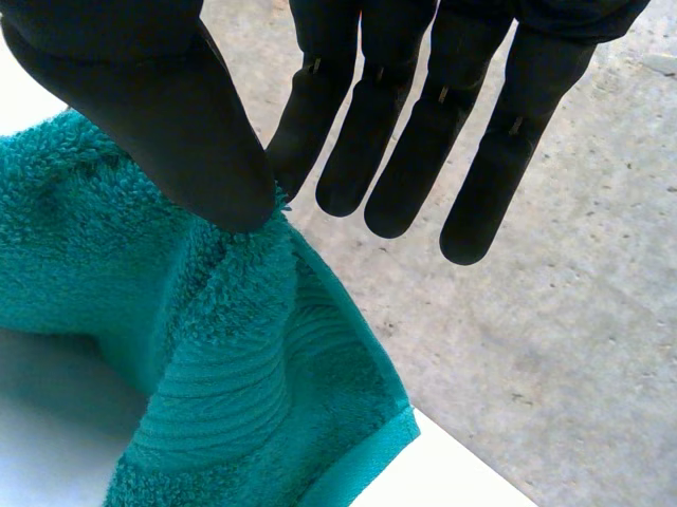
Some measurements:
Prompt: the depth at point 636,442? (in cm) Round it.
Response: 53

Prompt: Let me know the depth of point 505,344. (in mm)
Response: 586

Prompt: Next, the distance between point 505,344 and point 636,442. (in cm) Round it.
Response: 20

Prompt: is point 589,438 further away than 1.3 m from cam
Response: no

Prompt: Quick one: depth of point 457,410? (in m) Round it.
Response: 0.61

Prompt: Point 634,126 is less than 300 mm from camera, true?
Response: no

